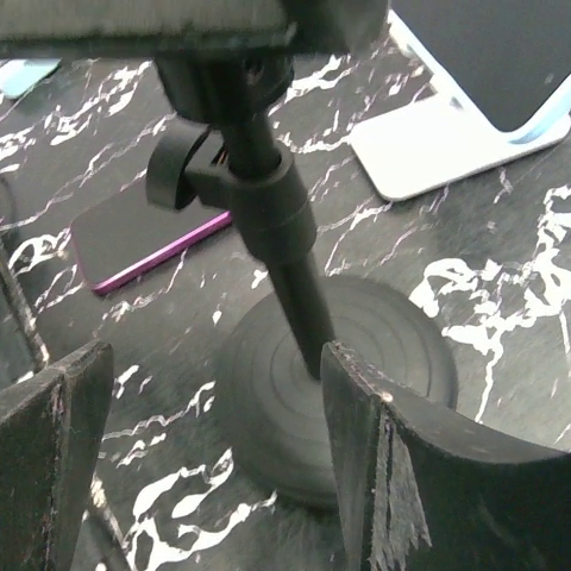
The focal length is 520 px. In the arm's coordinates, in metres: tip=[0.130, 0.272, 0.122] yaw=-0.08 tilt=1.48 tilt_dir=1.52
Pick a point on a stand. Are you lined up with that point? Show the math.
Stand: pixel (220, 163)
Spot straight below the gripper: (214, 351)
Gap right in the image ≈ 0.014 m
Gap up in the image ≈ 0.032 m
Image right, in the arm's axes = (cos(yaw), sin(yaw)) = (cos(-0.08), sin(-0.08)) = (0.997, -0.080)
Image up, in the arm's axes = (-sin(yaw), cos(yaw)) = (0.080, 0.997)
Move = gap right * image right + gap up * image up = 0.014 * (0.997, -0.080) + 0.032 * (0.080, 0.997) = (0.017, 0.031) m
Goal = tip + move = (0.130, 0.272) + (0.017, 0.031) = (0.147, 0.303) m
Distance to move = sqrt(0.017^2 + 0.031^2) = 0.035 m
Lined up (within 0.02 m)? 0.035 >= 0.02, so no
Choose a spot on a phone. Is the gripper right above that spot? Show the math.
Phone: pixel (130, 234)
Spot straight below the gripper: (214, 351)
Gap right in the image ≈ -0.095 m
Gap up in the image ≈ 0.150 m
Image right, in the arm's axes = (cos(yaw), sin(yaw)) = (cos(-0.08), sin(-0.08)) = (0.997, -0.080)
Image up, in the arm's axes = (-sin(yaw), cos(yaw)) = (0.080, 0.997)
Move = gap right * image right + gap up * image up = -0.095 * (0.997, -0.080) + 0.150 * (0.080, 0.997) = (-0.083, 0.157) m
Goal = tip + move = (0.130, 0.272) + (-0.083, 0.157) = (0.047, 0.429) m
Distance to move = sqrt((-0.083)^2 + 0.157^2) = 0.178 m
Lined up (within 0.02 m)? 0.178 >= 0.02, so no
